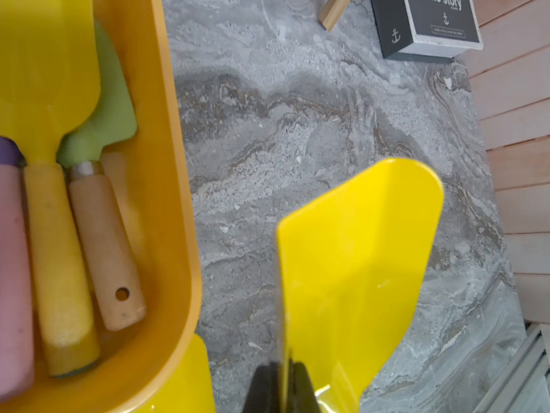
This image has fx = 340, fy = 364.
Prompt: how big is the wooden handle at <113, 271> lengthwise
Options: 7.9 centimetres | 5.1 centimetres
Response: 7.9 centimetres

Prompt: Work out which of the wooden handle at <113, 271> and the storage box at <426, 22> is closer to the camera.
Options: the storage box | the wooden handle
Response: the wooden handle

Prompt: What is the direct line distance between the wooden handle at <113, 271> and the storage box at <426, 22>?
Options: 39.3 centimetres | 21.8 centimetres | 12.1 centimetres
Response: 39.3 centimetres

